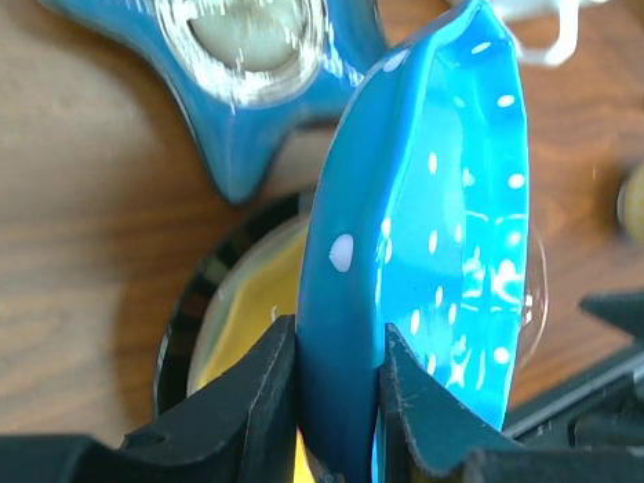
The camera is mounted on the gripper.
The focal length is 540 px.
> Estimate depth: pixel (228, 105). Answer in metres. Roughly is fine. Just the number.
0.31
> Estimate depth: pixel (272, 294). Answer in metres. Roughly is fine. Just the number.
0.27
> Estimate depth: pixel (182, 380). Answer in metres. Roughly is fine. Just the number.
0.27
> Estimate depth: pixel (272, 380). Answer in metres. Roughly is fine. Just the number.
0.10
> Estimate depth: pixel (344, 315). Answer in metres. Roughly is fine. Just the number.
0.12
